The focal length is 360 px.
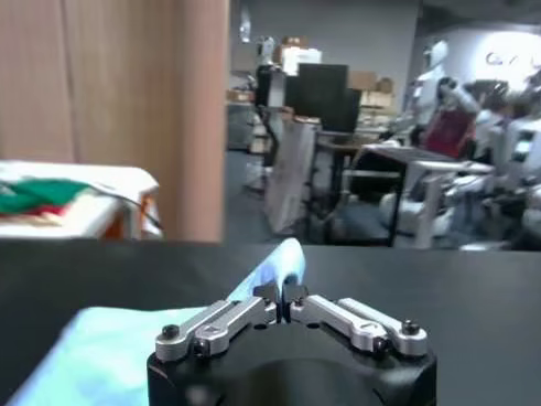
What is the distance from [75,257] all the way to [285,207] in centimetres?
221.8

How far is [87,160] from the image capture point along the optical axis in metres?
1.666

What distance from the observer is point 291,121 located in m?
2.831

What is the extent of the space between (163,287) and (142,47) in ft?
4.997

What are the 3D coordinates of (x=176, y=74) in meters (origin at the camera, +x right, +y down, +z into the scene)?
(-0.474, -0.647, 1.824)

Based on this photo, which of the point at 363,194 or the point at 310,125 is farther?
the point at 363,194

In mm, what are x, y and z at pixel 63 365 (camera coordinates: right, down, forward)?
(-191, 149, 327)

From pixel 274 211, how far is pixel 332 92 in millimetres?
1106

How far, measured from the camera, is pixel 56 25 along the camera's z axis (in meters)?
1.492

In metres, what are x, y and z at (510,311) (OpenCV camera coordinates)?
(0.337, 0.152, 0.504)

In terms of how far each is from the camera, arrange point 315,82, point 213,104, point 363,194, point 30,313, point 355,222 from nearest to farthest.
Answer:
point 30,313
point 213,104
point 315,82
point 355,222
point 363,194

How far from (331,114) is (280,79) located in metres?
0.956

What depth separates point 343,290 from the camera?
0.527m

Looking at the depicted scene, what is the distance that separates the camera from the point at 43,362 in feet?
1.127

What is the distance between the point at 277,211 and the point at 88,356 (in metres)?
2.594

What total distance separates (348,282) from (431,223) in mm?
1531

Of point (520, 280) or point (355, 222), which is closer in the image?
point (520, 280)

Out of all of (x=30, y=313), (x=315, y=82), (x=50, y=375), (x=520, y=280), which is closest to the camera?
(x=50, y=375)

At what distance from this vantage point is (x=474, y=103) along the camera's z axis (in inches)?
109.25

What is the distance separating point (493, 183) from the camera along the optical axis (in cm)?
203.0

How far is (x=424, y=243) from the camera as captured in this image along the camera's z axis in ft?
6.362

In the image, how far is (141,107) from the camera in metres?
1.757

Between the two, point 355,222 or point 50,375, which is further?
point 355,222
